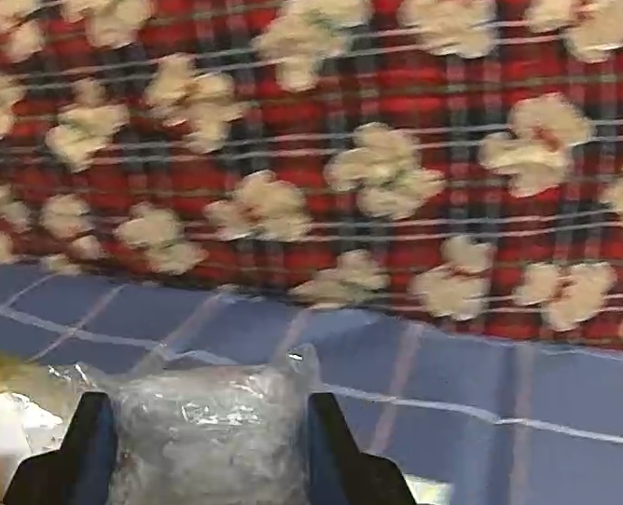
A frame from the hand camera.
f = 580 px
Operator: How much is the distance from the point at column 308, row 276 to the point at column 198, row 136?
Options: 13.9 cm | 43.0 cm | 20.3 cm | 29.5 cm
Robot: 13.9 cm
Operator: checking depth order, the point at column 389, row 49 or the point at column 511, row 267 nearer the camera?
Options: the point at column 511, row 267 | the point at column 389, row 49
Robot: the point at column 389, row 49
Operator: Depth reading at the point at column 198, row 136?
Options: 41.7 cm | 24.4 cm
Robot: 41.7 cm
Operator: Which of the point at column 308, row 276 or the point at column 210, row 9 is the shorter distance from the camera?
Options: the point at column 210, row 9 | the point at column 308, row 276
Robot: the point at column 210, row 9
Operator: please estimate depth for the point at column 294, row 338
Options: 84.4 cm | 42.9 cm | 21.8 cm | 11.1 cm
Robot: 42.9 cm
